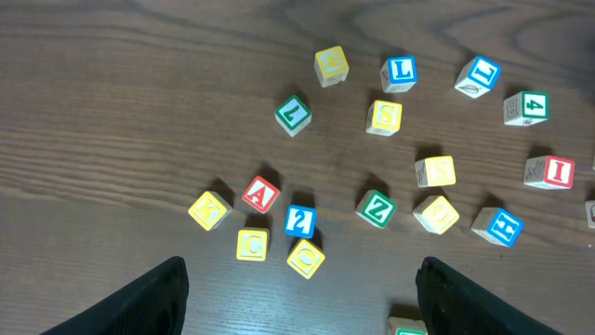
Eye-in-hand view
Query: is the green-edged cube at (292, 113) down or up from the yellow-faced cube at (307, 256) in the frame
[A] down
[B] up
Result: B
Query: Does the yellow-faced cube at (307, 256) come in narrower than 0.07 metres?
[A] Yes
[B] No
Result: A
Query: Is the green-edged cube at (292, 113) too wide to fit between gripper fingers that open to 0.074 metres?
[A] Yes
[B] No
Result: B
